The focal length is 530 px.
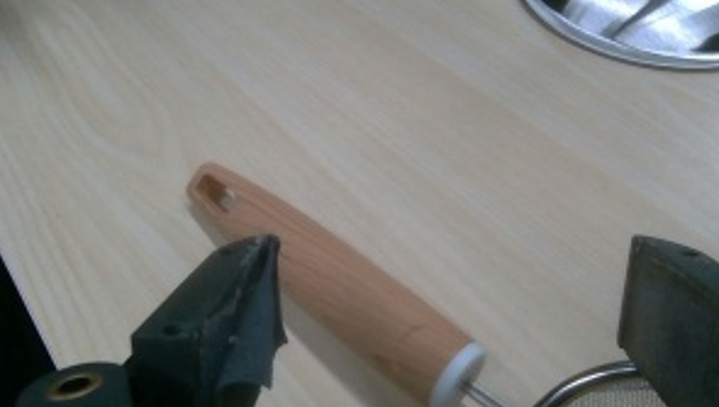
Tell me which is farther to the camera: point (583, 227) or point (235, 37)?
point (235, 37)

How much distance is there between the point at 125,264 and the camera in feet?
0.61

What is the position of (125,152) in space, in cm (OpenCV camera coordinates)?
(-9.3, -2.0, 22.2)

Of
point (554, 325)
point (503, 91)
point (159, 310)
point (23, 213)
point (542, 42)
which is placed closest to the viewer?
point (159, 310)

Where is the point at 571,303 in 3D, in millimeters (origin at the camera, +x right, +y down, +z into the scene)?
(69, 32, 165)

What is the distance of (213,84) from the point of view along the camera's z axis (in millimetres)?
248

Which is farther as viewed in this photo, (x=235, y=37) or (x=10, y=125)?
(x=235, y=37)

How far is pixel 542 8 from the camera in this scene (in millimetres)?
269

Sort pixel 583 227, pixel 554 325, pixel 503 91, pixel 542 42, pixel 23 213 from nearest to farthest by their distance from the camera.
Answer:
pixel 554 325, pixel 583 227, pixel 23 213, pixel 503 91, pixel 542 42

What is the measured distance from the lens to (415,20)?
27.4 centimetres

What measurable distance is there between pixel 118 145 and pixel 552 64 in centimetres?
19.4

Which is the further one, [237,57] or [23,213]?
[237,57]

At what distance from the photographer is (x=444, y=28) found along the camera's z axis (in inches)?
10.58

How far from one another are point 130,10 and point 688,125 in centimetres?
27.7

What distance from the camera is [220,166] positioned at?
0.640 feet

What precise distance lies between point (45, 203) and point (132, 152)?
0.04 meters

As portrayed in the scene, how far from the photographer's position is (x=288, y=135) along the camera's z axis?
8.79 inches

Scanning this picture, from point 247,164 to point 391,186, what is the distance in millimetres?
58

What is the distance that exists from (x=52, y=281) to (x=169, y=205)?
4.5cm

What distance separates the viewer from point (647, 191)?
0.19 m

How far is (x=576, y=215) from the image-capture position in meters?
0.19

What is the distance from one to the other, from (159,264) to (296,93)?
9.8cm

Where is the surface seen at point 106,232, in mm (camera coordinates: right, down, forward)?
(-90, 11, 196)
